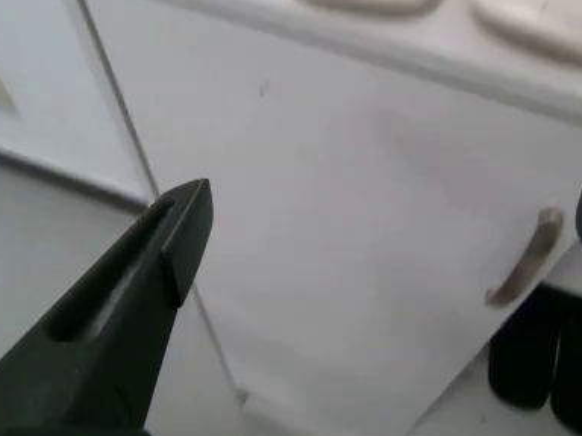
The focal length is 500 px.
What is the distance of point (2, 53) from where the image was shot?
0.92 meters

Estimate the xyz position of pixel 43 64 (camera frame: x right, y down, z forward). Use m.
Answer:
(-0.406, -0.256, 0.897)

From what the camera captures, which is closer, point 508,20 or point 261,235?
point 508,20

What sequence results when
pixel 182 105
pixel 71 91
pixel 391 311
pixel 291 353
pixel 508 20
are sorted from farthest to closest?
pixel 71 91, pixel 291 353, pixel 391 311, pixel 182 105, pixel 508 20

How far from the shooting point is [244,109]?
28.1 cm

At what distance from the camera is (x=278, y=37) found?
0.23 m

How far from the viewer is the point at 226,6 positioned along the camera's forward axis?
23.2cm

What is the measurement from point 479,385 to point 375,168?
0.67 metres

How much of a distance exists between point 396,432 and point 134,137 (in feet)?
1.97

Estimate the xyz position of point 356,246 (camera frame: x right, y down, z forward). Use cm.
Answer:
(4.6, 1.9, 35.0)

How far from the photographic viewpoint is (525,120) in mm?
212

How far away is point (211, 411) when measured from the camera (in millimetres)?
978

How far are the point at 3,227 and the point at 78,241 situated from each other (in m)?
0.17

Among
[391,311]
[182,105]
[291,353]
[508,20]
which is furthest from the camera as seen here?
[291,353]

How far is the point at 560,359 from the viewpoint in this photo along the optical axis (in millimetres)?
586

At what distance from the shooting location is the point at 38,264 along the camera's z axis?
3.780 ft

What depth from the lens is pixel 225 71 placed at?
265 millimetres

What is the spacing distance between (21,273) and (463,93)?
1139 millimetres

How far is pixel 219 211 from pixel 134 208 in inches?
33.73

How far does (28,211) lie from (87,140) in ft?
0.98

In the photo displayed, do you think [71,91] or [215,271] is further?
[71,91]

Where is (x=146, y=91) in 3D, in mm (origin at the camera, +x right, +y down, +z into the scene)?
(-82, -73, 301)
